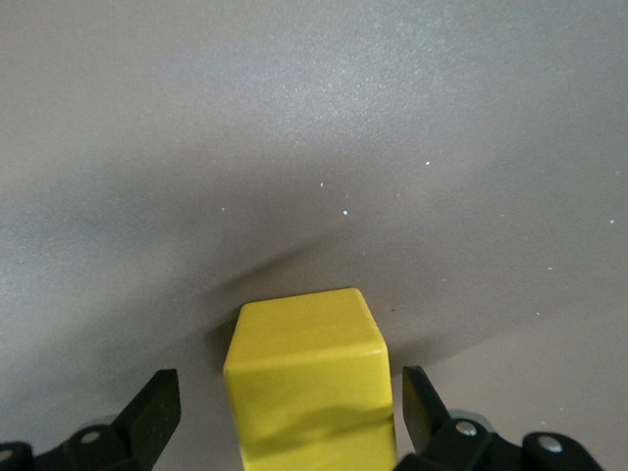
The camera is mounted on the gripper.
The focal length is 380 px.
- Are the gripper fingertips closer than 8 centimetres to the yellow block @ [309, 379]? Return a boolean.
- True
